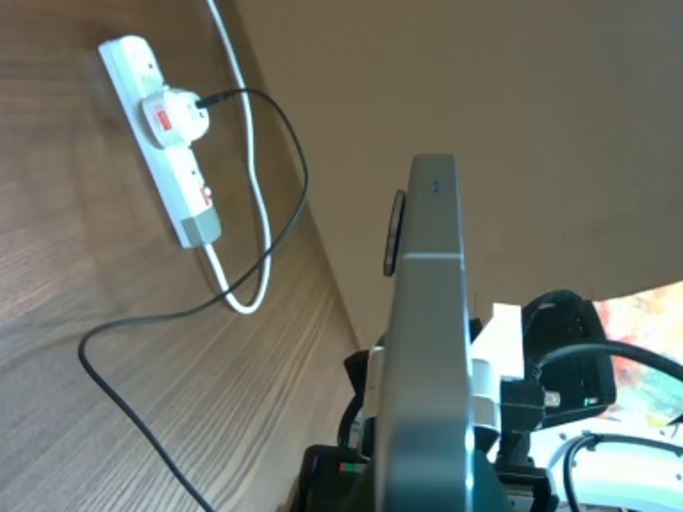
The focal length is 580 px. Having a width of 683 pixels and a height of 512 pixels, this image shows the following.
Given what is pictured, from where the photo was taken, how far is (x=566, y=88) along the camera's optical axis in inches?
34.02

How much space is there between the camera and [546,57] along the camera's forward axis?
0.86 metres

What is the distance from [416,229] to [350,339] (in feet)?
3.14

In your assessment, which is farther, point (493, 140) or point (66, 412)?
point (493, 140)

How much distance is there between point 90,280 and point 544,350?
351 mm

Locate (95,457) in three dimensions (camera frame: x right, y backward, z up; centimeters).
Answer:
(-16.9, -42.8, -14.1)

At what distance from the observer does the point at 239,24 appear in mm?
925

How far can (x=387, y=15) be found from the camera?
88.8 centimetres

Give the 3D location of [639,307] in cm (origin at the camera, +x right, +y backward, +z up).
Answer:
(131.9, -239.3, -22.9)

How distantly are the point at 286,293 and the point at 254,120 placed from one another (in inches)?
10.11

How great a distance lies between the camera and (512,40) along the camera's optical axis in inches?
33.86

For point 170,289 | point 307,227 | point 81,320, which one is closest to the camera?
point 81,320

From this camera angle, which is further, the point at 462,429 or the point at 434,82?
the point at 434,82

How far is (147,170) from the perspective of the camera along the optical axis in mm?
581

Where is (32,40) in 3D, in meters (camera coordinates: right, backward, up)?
(-0.233, -0.487, 0.165)

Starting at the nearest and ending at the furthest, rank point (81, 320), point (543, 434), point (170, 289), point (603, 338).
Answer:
1. point (603, 338)
2. point (543, 434)
3. point (81, 320)
4. point (170, 289)

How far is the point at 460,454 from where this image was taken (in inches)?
2.35

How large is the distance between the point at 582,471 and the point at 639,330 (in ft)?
7.86

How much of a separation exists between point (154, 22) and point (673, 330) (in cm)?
247.5

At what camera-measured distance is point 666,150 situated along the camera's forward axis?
2.819ft

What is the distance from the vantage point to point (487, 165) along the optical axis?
0.92 meters

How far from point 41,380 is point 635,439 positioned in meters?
0.40

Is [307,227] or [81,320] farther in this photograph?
[307,227]
